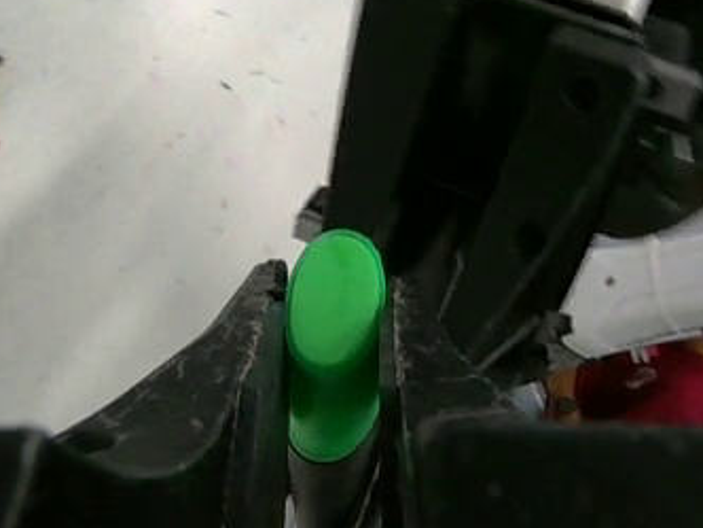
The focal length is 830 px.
### what depth is the surface at [238, 196] at
Options: 2.30 m | 0.48 m | 5.05 m | 1.05 m
0.48 m

### what depth is the surface at [678, 482] at
Options: 0.03 m | 0.07 m
0.03 m

### what depth is the surface at [157, 24] at
Options: 1.51 m | 0.23 m | 0.81 m | 0.43 m
0.43 m

### what depth is the surface at [155, 261] at
Options: 0.79 m | 0.40 m
0.40 m

### what depth is the surface at [155, 264] at
Options: 0.57 m | 0.40 m | 0.28 m | 0.20 m
0.40 m

### what depth is the surface at [413, 13] at
Options: 0.58 m | 0.17 m | 0.32 m | 0.10 m
0.17 m

